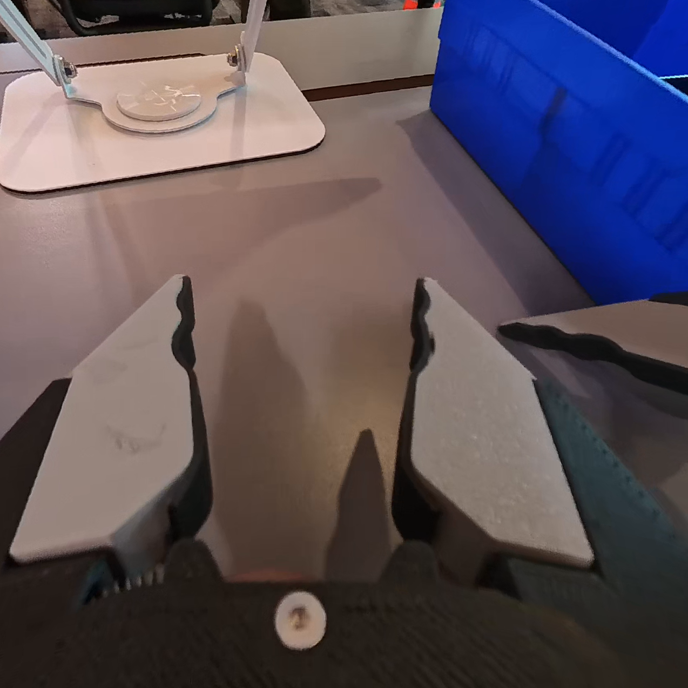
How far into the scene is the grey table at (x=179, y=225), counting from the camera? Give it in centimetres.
24.9
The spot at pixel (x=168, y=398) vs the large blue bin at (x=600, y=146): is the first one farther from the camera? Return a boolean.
False
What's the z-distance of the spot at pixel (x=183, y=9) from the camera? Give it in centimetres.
138.5
